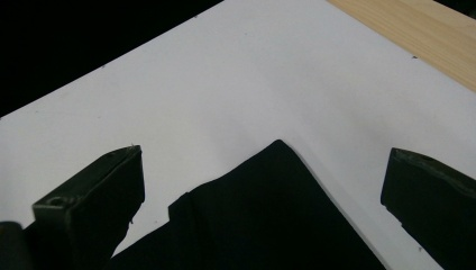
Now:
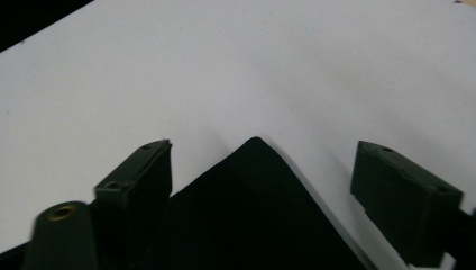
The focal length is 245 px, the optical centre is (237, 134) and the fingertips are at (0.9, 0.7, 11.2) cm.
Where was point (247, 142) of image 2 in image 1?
[271, 144]
